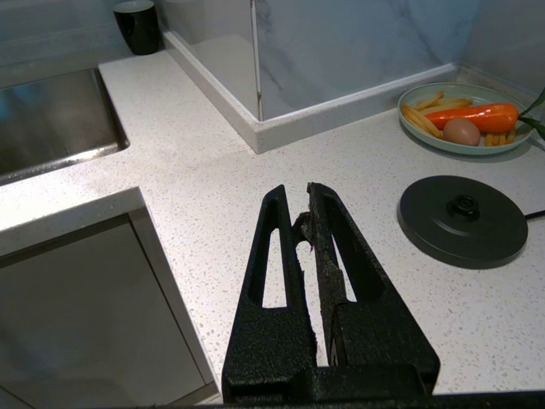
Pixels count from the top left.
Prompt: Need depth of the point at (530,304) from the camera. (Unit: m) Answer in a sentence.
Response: In camera coordinates, the point at (530,304) has a depth of 0.356 m.

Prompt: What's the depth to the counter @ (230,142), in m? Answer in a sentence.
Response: In this image, the depth of the counter @ (230,142) is roughly 0.581 m.

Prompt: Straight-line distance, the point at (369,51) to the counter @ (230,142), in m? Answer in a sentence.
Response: The counter @ (230,142) lies at a distance from the point at (369,51) of about 0.255 m.

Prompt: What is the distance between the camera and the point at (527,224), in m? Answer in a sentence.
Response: The estimated depth of the point at (527,224) from the camera is 0.419 m.

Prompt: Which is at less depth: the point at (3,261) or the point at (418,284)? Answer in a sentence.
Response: Comparing the point at (3,261) with the point at (418,284), the nearer to the camera is the point at (418,284).

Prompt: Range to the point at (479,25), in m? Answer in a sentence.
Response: The range from the camera to the point at (479,25) is 0.620 m.

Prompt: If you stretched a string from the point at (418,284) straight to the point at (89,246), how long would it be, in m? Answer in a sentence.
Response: Between the point at (418,284) and the point at (89,246), the distance is 0.465 m.

